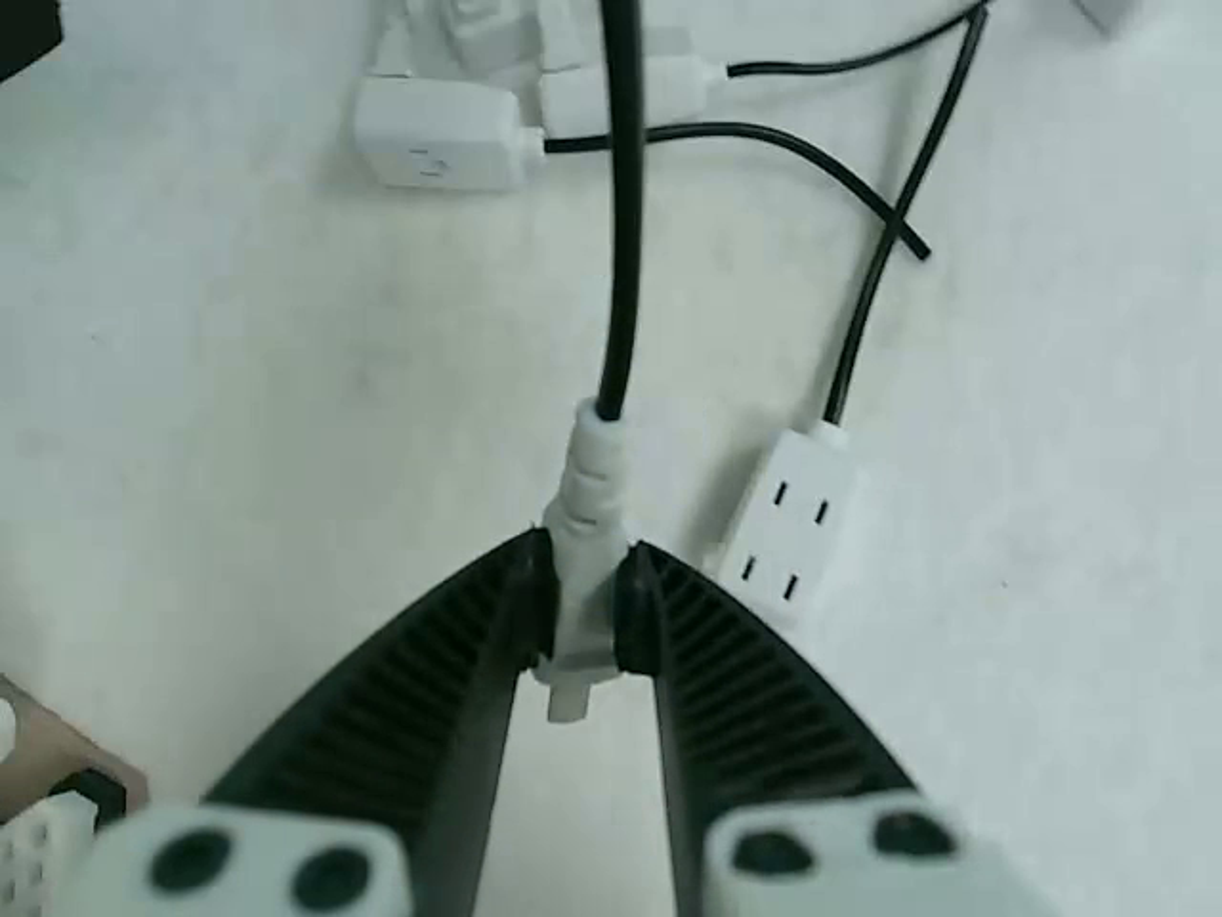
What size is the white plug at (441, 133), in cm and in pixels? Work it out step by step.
Real size ≈ 5.7 cm
Edges: (353, 128), (542, 140)
Apparent size = √((542 - 353)² + (140 - 128)²) = 189 px
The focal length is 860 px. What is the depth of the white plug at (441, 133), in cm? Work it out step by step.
Depth = focal length × real size / apparent size = 860 × 5.7 / 189 = 25.9 cm
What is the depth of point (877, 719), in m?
0.243
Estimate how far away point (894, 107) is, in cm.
27.9
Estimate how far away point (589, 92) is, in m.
0.270
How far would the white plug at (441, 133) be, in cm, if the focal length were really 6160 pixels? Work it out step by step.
Depth = focal length × real size / apparent size = 6160 × 5.7 / 189 = 185.8 cm
